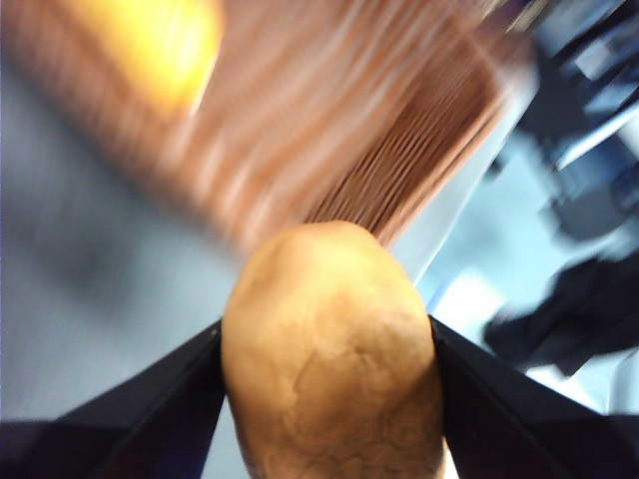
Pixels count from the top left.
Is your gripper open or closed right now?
It's closed around a rounded object, which keeps the fingers apart.

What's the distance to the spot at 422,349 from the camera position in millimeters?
about 106 mm

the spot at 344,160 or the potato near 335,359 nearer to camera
the potato near 335,359

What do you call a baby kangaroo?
A baby kangaroo is called a joey.

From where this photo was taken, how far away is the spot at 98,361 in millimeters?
about 290 mm

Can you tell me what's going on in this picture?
A rounded, orange-brown object that looks like a potato is between my dark gripper fingers, with a brown surface and a yellow object blurred behind it.

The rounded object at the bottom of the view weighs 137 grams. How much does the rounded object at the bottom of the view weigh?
It weighs 137 grams.

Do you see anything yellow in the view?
Yes, near the top left.

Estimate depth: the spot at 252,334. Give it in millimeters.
about 103 mm

